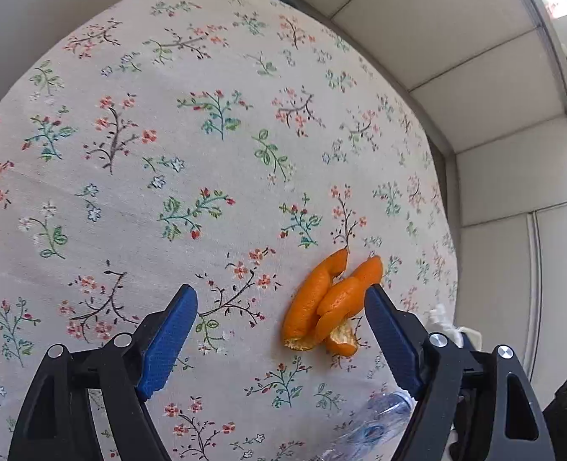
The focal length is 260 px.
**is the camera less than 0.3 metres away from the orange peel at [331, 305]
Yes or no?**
yes

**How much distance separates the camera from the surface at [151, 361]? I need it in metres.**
0.065 metres

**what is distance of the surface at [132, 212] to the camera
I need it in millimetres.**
137 millimetres

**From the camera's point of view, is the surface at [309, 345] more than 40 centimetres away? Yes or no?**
no

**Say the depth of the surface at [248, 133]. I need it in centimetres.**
18.6 centimetres

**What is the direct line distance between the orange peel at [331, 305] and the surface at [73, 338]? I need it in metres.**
0.173 metres

